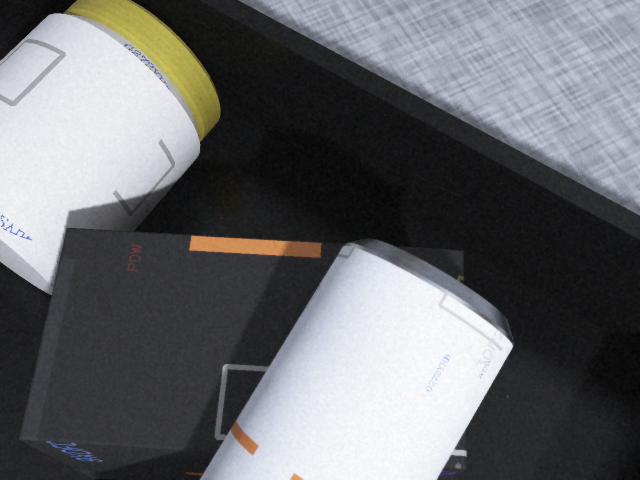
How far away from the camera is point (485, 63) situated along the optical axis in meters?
0.38

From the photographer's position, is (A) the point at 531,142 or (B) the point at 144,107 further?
(A) the point at 531,142

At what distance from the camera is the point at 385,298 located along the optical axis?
0.19 m

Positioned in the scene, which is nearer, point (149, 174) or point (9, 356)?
point (149, 174)

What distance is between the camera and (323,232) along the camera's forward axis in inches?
13.24

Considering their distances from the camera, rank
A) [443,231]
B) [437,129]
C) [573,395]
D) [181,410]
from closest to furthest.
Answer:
1. [181,410]
2. [437,129]
3. [573,395]
4. [443,231]

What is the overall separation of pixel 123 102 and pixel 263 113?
0.261 ft

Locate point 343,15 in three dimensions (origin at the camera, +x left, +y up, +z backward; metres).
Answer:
(-0.012, 0.114, -0.391)

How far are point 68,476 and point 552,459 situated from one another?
184 millimetres

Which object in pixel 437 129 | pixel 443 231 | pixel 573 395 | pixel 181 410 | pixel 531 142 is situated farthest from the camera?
pixel 531 142

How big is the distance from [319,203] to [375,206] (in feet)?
0.08

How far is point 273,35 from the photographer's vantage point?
0.29 m

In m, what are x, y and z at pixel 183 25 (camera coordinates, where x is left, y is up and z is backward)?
(0.057, 0.090, -0.323)

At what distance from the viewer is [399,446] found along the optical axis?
0.18m

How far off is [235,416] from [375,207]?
0.14m

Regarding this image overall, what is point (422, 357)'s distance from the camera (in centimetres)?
18.4

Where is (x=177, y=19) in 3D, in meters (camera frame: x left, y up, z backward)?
(0.059, 0.092, -0.322)

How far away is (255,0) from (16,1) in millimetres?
121

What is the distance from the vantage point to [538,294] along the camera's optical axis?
323 mm

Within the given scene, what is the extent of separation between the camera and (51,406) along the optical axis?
226 millimetres

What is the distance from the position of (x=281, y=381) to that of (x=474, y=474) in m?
0.13

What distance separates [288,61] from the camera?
296mm
